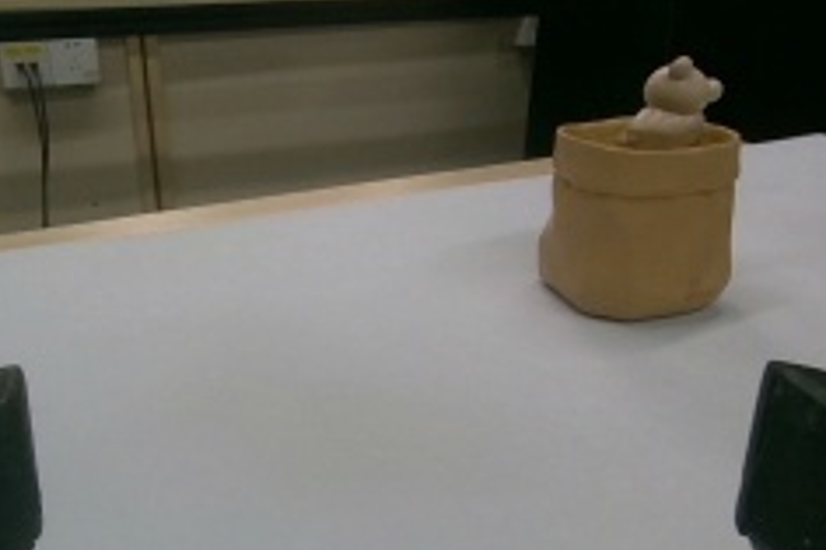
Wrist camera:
Prompt: How far does the camera sit from the tan pot at pixel (638,218), in m? Tell me briefly.
Response: Roughly 0.318 metres.

Prompt: Looking at the picture, what's the actual width of the tan pot at pixel (638,218), in m? Tell me briefly.
Response: 0.076 metres, roughly.

